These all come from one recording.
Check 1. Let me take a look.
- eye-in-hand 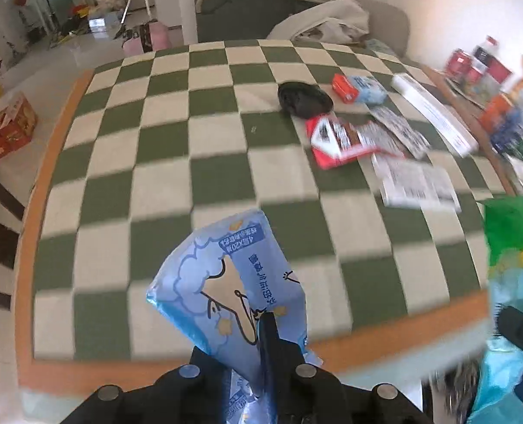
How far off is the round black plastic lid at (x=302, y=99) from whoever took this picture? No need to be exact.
417 mm

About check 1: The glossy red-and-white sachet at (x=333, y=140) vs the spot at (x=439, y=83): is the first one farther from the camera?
no

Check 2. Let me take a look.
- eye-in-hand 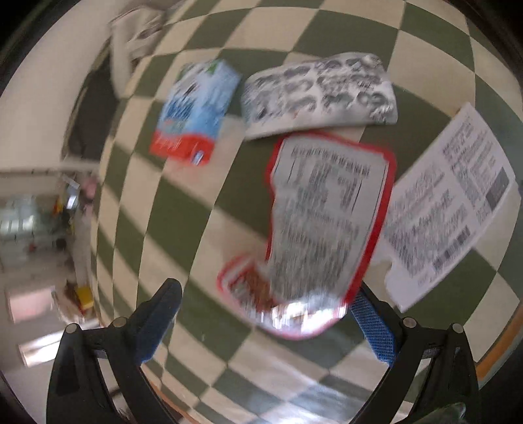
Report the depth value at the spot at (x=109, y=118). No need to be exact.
649 mm

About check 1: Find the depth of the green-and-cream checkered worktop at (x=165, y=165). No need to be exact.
341 mm

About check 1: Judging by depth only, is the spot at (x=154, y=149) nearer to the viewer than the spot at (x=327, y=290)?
no

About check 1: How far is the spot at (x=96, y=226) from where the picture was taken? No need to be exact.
290 mm

